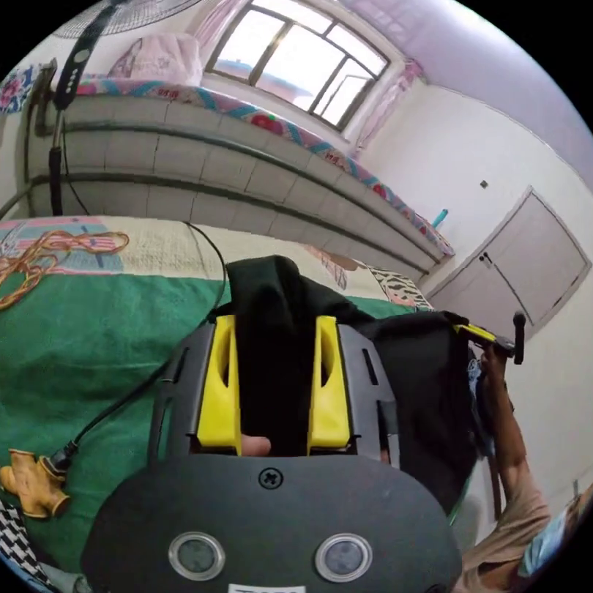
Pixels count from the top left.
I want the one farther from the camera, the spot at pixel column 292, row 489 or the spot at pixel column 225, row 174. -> the spot at pixel column 225, row 174
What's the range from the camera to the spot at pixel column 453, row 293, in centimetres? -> 207.0 centimetres
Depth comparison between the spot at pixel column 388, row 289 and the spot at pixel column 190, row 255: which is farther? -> the spot at pixel column 388, row 289
